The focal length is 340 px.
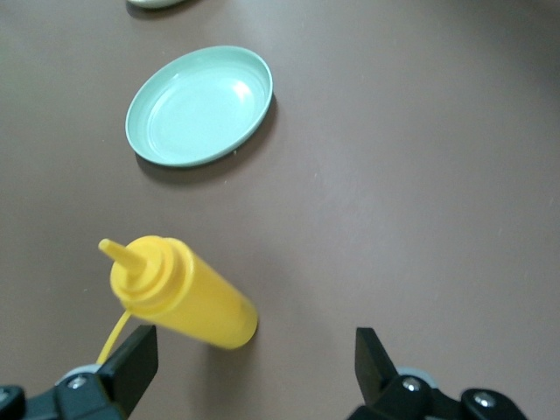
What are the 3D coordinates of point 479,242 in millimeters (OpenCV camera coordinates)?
(170, 27, 289)

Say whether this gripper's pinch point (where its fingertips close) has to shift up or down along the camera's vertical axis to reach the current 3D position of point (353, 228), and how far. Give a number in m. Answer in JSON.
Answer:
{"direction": "up", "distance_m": 0.043}

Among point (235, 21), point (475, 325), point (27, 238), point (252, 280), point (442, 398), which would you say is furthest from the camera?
point (235, 21)

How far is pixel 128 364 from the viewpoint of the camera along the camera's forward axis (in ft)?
0.399

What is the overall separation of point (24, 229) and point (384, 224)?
0.439 m

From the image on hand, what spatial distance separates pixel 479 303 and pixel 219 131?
0.328m

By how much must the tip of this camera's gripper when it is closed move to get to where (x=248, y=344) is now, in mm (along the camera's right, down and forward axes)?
(-18, 56, 131)

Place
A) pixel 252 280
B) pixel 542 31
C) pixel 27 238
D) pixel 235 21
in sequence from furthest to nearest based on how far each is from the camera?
pixel 235 21, pixel 27 238, pixel 542 31, pixel 252 280

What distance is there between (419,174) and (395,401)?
27.4 cm

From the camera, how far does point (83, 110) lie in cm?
51.7

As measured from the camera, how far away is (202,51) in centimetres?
47.1

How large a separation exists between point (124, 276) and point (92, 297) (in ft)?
0.738

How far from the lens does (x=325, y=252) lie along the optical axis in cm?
31.8

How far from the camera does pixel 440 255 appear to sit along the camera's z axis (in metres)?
0.293

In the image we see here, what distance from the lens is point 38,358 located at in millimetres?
337

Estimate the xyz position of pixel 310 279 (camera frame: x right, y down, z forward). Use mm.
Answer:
(26, 62, 310)

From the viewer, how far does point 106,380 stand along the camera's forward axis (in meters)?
0.112

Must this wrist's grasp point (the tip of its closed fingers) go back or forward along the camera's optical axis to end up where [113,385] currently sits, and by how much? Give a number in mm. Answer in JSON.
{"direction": "back", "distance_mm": 51}

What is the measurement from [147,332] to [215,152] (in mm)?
260

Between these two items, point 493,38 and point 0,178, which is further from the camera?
point 0,178

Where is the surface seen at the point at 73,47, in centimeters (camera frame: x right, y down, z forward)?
(-38.5, -30.2, 61.7)

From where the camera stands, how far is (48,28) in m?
0.675

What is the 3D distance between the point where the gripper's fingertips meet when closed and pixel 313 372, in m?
0.135

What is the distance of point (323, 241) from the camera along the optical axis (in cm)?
32.4

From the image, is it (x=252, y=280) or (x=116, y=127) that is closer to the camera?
(x=252, y=280)

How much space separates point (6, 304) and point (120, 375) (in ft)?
1.210

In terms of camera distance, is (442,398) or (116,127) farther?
(116,127)
